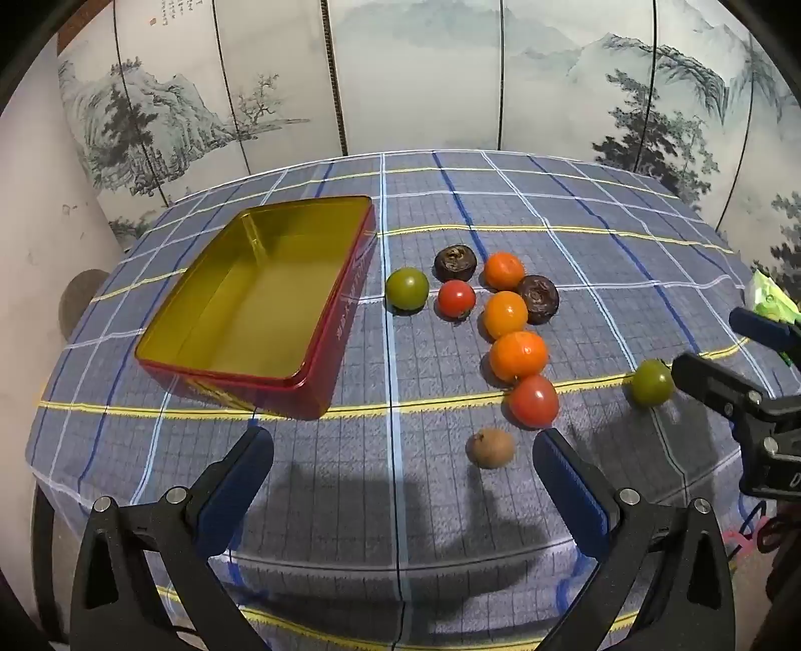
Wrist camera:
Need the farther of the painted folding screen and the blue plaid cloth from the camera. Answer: The painted folding screen
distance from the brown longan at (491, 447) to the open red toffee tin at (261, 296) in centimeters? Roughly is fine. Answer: 25 centimeters
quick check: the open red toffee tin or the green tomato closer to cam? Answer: The green tomato
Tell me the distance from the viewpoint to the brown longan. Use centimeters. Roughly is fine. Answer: 16 centimeters
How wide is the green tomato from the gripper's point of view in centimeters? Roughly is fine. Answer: 4 centimeters
